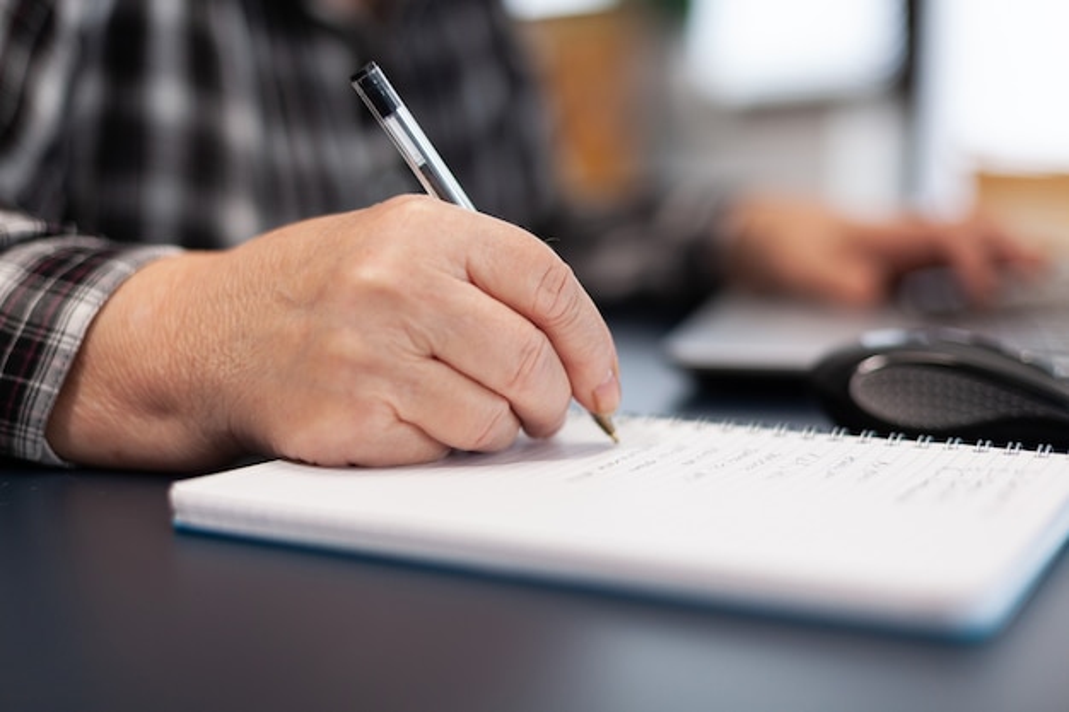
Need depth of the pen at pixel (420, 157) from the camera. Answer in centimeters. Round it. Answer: about 53 cm
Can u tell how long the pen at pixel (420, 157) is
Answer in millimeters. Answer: about 138 mm
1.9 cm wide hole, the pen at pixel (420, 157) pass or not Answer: yes
